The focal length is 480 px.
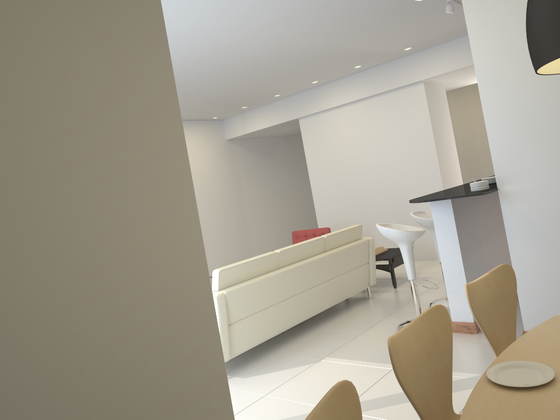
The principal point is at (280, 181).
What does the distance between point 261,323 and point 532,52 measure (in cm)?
354

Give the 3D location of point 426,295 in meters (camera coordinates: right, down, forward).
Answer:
(1.70, 1.32, 5.59)

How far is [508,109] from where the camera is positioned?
3631mm

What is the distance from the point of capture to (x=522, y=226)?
365 centimetres

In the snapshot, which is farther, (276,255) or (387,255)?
(387,255)

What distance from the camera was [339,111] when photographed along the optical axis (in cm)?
843

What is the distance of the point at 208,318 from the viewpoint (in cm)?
199

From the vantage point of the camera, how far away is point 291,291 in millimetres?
4731

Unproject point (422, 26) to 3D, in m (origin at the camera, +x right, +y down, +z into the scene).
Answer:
(1.78, -1.93, 6.04)

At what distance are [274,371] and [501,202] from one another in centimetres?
230

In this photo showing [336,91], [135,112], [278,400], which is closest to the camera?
[135,112]

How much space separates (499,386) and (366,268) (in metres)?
4.23

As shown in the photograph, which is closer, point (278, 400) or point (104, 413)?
point (104, 413)

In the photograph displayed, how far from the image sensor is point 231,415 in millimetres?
2002

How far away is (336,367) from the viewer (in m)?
3.93

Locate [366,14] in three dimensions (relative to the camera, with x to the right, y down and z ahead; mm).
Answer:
(934, -1798, 5214)

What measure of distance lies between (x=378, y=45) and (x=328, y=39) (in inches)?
39.2

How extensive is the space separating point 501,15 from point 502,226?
2.32 meters

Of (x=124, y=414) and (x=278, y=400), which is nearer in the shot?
(x=124, y=414)

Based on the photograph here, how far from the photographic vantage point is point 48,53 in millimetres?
1653

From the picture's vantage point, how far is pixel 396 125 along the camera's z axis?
7.77m

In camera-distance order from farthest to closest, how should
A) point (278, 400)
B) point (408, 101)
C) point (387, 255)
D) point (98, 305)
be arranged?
1. point (408, 101)
2. point (387, 255)
3. point (278, 400)
4. point (98, 305)

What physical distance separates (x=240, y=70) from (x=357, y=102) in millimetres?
2454
